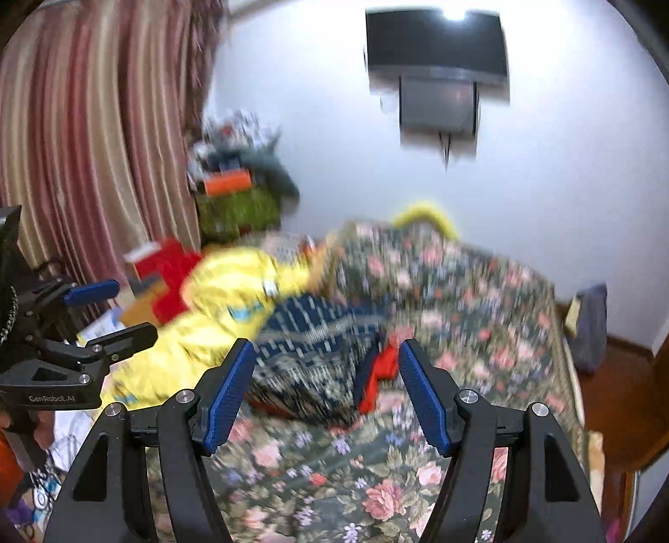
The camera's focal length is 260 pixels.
3D distance between pixel (275, 454) and pixel (413, 292)	18.5 inches
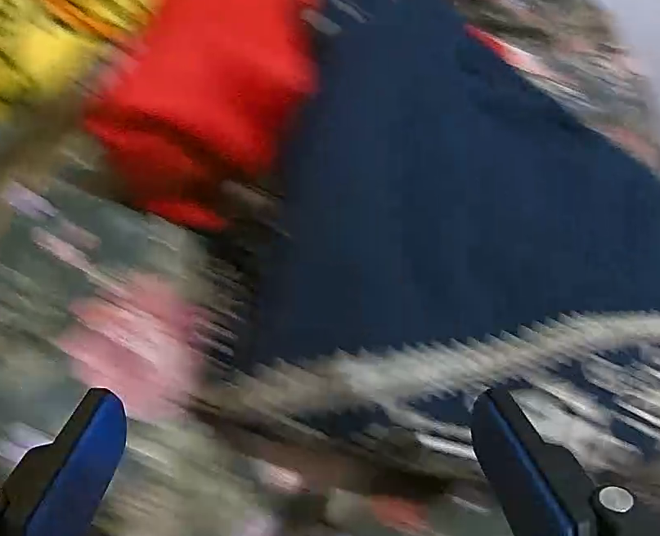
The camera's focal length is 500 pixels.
3D distance between pixel (226, 531) and pixel (27, 201)	5.7 inches
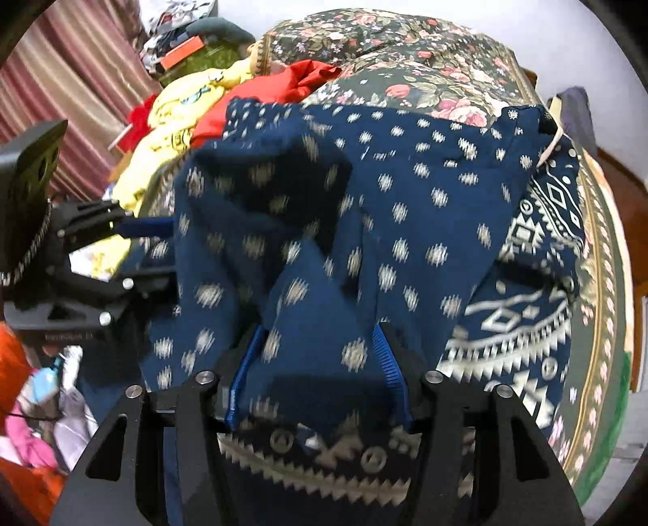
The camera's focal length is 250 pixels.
3D distance between pixel (495, 221) and pixel (354, 110)	6.1 inches
